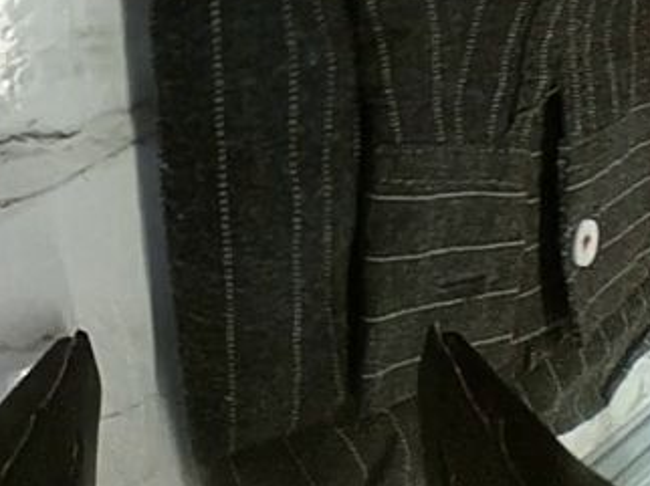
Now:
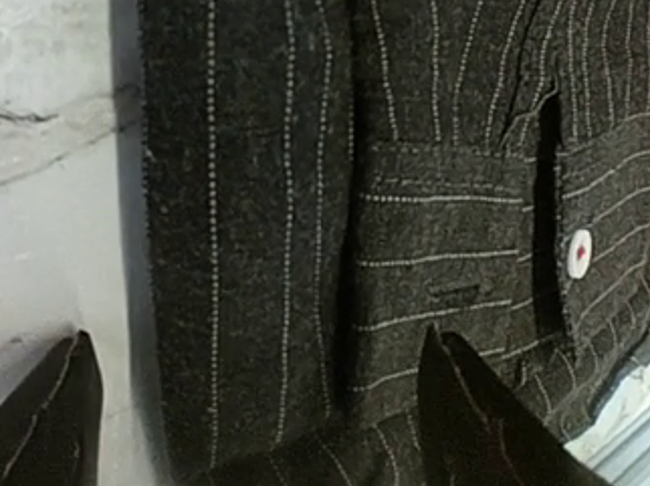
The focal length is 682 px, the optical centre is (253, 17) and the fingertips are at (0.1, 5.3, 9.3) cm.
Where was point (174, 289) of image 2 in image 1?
[191, 288]
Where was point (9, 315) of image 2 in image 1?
[40, 315]
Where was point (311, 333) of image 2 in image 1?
[322, 325]
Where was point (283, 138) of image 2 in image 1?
[288, 148]
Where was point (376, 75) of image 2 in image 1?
[378, 83]
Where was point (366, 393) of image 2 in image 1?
[377, 380]
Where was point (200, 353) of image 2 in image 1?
[218, 346]
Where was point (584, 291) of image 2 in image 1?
[591, 278]
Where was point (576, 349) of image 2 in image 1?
[582, 335]
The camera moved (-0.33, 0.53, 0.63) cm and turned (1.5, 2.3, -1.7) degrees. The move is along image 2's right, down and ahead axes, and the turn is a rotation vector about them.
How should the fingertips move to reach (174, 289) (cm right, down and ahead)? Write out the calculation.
In image 1: (191, 288)
Lens distortion: significant, but it mostly cancels in the depth
With the camera's turn undone = (191, 288) rotated by (-1.5, -2.3, 1.7) degrees = (154, 308)
Shift in x = 154 - 174 = -20 px
Pixels from centre = 154 - 253 = -99 px
Depth = (focal length * move right - pixels from centre * move ahead) / shift = (682 * (-0.33) - (-99) * 0.63) / (-20) = (-225.06 - (-62.37)) / (-20) = -162.69 / (-20) = 8.1 cm
Right of the camera ≈ -1.0 cm
Down from the camera ≈ 3.4 cm
From the fingertips = (right, down, depth) - fingertips = (-1.0, 3.4, 8.1) - (0.1, 5.3, 9.3) = (-1.1, -1.9, -1.2) cm
Between the fingers? no
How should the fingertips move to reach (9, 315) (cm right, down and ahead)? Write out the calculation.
In image 1: (40, 315)
Lens distortion: significant, but it mostly cancels in the depth
With the camera's turn undone = (40, 315) rotated by (-1.5, -2.3, 1.7) degrees = (-2, 334)
Shift in y = 334 - 315 = 19 px
Pixels from centre = 334 - 17 = 317 px
Depth = (focal length * move down - pixels from centre * move ahead) / shift = (682 * 0.53 - 317 * 0.63) / 19 = (361.46 - 199.71) / 19 = 161.75 / 19 = 8.5 cm
Right of the camera ≈ -3.4 cm
Down from the camera ≈ 4.2 cm
From the fingertips = (right, down, depth) - fingertips = (-3.4, 4.2, 8.5) - (0.1, 5.3, 9.3) = (-3.5, -1.1, -0.8) cm
Between the fingers? maybe
